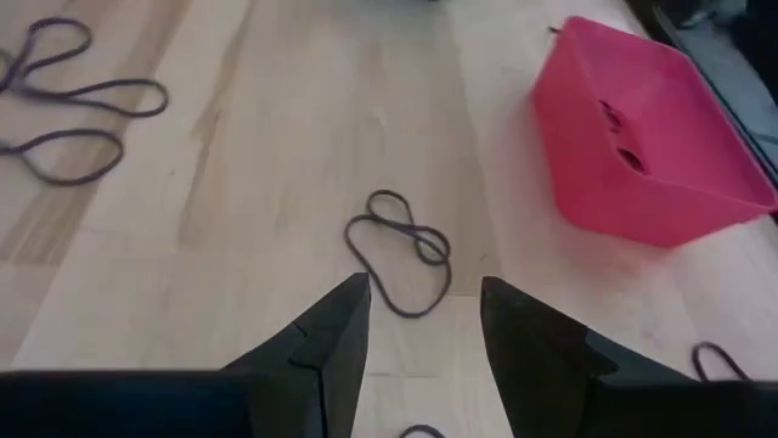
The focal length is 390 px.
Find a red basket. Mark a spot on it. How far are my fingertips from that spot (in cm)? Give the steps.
Where the fingertips would meet: pixel (430, 288), depth ≈ 10.9 cm
Red basket: pixel (627, 93), depth ≈ 38.7 cm
Forward = object depth − fingertip depth = 38.7 − 10.9 = 27.8 cm
Right of the fingertips ≈ 22.3 cm
Down from the fingertips ≈ -14.6 cm
Distance = √(forward² + right² + down²) = √(27.8² + 22.3² + (-14.6)²) = 38.5 cm
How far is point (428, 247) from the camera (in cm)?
24.6
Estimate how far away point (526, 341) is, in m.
0.08
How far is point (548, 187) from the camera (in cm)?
30.7
